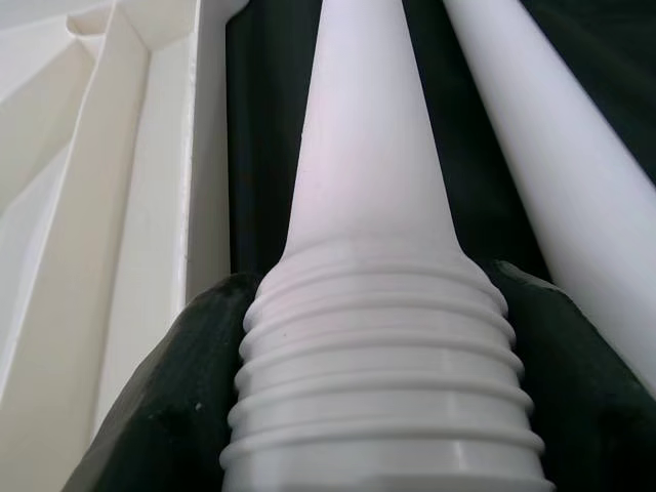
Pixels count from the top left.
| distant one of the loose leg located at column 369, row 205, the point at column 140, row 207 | The point at column 140, row 207 |
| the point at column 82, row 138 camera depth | 163 mm |
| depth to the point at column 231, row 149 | 186 mm |
